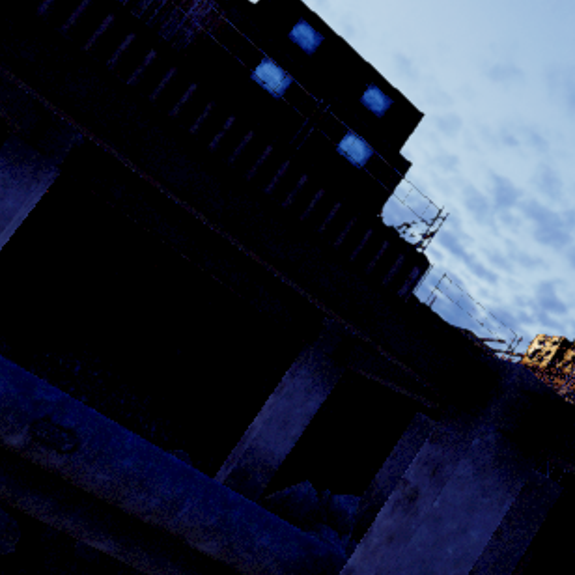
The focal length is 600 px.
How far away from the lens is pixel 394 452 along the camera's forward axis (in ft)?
50.3

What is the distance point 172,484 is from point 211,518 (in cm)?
53

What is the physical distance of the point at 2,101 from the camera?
21.3 feet

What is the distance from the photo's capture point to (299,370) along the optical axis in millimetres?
9231

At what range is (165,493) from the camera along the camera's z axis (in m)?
5.84

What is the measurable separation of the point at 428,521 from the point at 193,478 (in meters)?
2.68

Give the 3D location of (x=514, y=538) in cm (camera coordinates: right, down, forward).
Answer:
(411, 455, 1008)

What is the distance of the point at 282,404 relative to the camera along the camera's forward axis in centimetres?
916

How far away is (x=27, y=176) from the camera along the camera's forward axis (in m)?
8.41

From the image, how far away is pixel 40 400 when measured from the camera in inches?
224

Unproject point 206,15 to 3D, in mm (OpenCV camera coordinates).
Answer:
(-1927, -6750, 15940)

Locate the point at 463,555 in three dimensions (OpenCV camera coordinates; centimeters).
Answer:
(137, 208, 434)

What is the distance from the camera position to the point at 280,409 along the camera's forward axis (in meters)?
9.15

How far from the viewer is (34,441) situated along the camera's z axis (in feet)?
18.4
